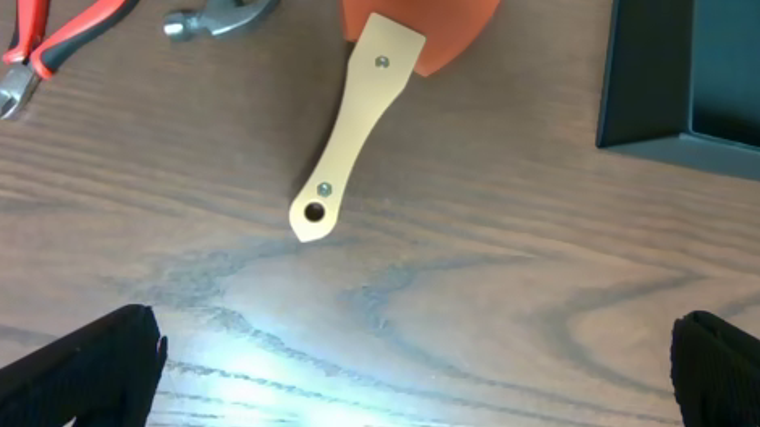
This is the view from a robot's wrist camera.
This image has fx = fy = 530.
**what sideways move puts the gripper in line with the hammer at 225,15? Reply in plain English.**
The off-center distance of the hammer at 225,15 from the gripper centerline is 10.2 cm left.

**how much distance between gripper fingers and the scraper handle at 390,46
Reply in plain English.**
Right now, the scraper handle at 390,46 is 21.4 cm from the gripper tips.

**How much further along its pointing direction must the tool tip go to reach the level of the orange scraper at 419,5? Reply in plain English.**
In the pointing direction, the distance still to close between the jaws and the orange scraper at 419,5 is 23.7 cm.

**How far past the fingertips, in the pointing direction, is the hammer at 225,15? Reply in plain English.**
Moving straight along its axis, the tool tip reaches the level of the hammer at 225,15 after 21.0 cm.

